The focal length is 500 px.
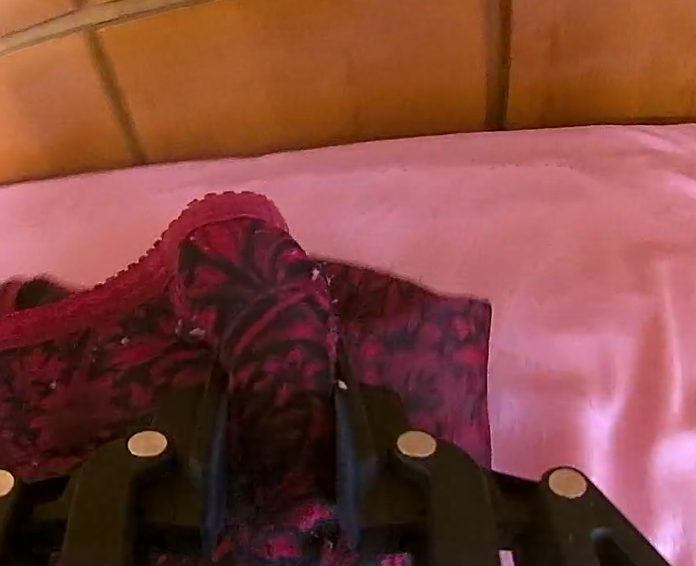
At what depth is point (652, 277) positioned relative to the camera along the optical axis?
0.938 ft

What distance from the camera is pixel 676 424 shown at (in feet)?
0.70

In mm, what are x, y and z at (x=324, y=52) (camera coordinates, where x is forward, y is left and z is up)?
(406, 16, 200)

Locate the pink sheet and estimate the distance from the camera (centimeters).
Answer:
(682, 293), 27.3 centimeters

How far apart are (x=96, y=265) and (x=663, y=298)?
0.40 meters

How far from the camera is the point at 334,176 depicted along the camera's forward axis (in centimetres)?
40.5

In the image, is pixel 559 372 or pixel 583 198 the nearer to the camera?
pixel 559 372

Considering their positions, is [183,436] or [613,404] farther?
[613,404]

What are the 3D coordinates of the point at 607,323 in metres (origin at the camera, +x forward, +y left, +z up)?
(0.267, -0.153, -0.027)

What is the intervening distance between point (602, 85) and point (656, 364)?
0.33m

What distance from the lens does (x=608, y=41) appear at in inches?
16.08

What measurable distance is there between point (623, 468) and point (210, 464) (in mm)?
211

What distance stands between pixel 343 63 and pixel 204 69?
0.13 meters

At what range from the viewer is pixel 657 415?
0.723 feet

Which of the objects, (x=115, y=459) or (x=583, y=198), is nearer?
(x=115, y=459)

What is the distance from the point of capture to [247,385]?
98 mm

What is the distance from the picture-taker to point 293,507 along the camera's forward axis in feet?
0.32

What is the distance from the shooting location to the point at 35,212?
0.42 meters
